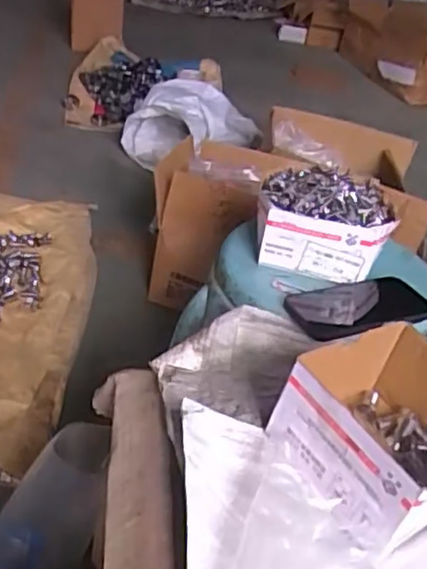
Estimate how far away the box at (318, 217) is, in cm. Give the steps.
Edge pixels: (256, 224), (397, 224)
Physical size: about 17.7 cm
Size in the image = 397 - 256 = 141 px
Focal length: about 660 px
Distance from the camera = focal length * physical size / size in the image = 660 * 17.7 / 141 = 82.9 cm
